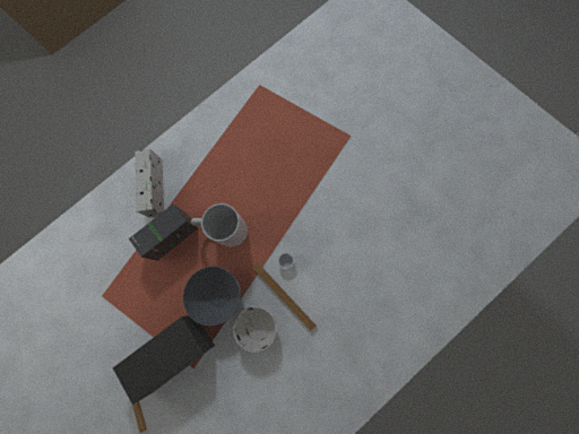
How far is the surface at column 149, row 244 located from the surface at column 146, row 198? About 10.9 cm.
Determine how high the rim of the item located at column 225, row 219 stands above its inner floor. About 9.7 cm.
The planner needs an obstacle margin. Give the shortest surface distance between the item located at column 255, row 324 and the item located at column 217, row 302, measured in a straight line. About 0.9 cm.
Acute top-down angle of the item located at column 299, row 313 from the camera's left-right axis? About 46°.
